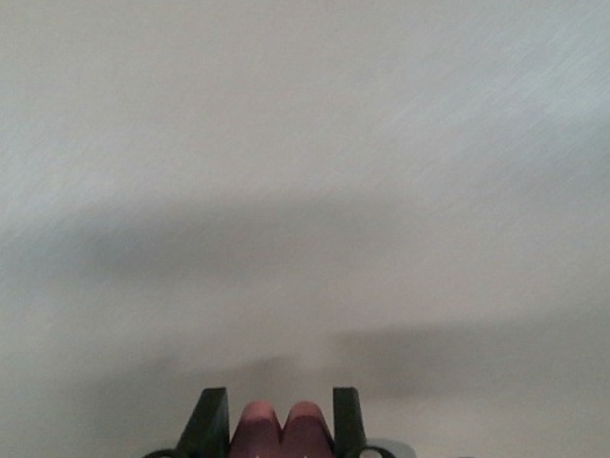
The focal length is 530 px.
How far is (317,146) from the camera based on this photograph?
203 millimetres

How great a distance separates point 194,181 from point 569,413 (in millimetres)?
175

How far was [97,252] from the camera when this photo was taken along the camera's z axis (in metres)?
0.215

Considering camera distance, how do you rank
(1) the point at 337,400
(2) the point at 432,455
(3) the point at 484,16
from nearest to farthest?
(1) the point at 337,400 < (3) the point at 484,16 < (2) the point at 432,455

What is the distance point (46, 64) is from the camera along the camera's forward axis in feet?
0.685

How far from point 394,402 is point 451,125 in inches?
4.40

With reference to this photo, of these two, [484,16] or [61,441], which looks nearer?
[484,16]

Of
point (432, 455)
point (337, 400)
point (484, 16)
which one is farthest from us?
point (432, 455)

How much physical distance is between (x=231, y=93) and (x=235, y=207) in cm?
4.4

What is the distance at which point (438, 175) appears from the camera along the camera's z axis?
20.0 cm

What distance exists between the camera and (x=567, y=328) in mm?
202

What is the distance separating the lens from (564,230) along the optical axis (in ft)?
0.652

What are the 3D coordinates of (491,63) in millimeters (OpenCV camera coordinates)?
(70, -62, 194)

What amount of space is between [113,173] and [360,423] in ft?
0.455

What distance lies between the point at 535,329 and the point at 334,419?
0.105 metres

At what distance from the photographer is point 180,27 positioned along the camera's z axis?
20.3cm

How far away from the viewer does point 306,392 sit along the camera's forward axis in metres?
0.214

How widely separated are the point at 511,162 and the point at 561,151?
0.019 meters

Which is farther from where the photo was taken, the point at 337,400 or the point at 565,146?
the point at 565,146

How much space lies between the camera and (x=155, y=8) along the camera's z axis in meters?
0.203

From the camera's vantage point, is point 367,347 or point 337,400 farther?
point 367,347

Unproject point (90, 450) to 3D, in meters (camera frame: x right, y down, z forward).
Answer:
(-0.091, 0.094, 0.225)

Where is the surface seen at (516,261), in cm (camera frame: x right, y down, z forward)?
(8.2, 1.3, 20.1)
